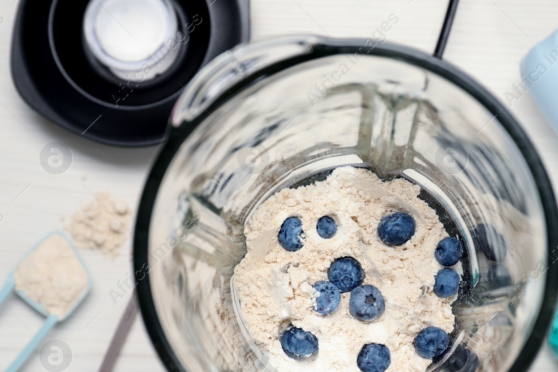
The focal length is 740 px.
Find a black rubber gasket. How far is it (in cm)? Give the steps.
Pixel: (266, 72)
Edges: (146, 326), (544, 171)
Span in the image = √((544 − 146)² + (326 − 171)²) = 427 px
True span ≈ 13.8 cm
Depth = focal length × true span ÷ span in the image = 740 × 13.8 ÷ 427 = 23.9 cm
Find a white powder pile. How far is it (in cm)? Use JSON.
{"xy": [383, 269], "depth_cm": 30.2}
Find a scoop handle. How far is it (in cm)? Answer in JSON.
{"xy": [109, 361], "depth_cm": 34.3}
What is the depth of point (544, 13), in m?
0.348
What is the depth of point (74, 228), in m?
0.347
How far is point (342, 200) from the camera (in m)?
0.305
